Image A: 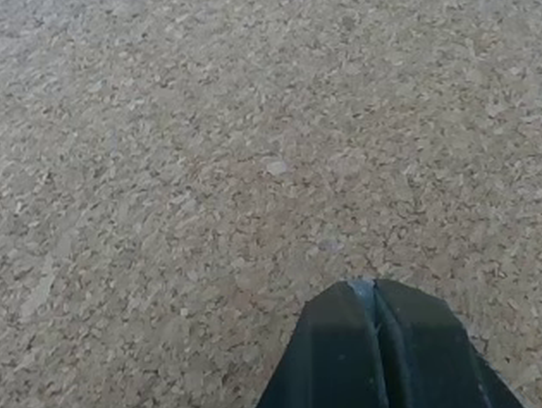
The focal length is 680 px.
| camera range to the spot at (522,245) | 4.3 in. |
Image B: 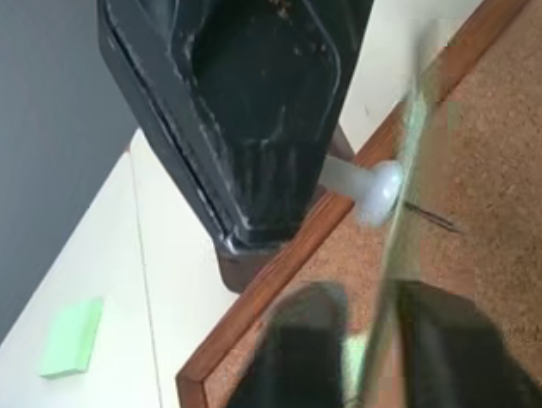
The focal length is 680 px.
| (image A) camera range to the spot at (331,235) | 4.5 in. |
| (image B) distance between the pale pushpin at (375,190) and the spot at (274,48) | 1.7 in. |
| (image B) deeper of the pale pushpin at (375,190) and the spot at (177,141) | The pale pushpin at (375,190). |
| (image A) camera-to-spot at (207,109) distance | 5.3 in. |
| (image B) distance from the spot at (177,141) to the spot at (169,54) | 0.4 in. |
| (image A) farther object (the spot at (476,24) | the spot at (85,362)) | The spot at (476,24). |
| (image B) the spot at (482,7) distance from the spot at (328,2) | 7.6 in. |
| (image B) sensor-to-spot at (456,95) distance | 9.4 in. |
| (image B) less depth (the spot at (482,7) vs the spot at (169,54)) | The spot at (169,54). |
